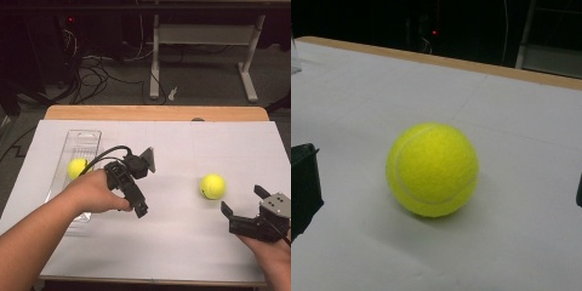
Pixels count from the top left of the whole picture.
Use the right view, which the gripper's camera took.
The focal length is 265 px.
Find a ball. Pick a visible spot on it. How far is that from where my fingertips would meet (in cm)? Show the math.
Where the fingertips would meet: at (447, 160), depth ≈ 11.2 cm
Ball: at (433, 170), depth ≈ 15.9 cm
Forward = object depth − fingertip depth = 15.9 − 11.2 = 4.7 cm
Right of the fingertips ≈ -0.5 cm
Down from the fingertips ≈ 0.9 cm
Straight-line distance = √(forward² + right² + down²) = √(4.7² + (-0.5)² + 0.9²) = 4.8 cm
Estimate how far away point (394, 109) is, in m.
0.33
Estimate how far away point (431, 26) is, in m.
1.82
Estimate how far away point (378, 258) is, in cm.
17.3
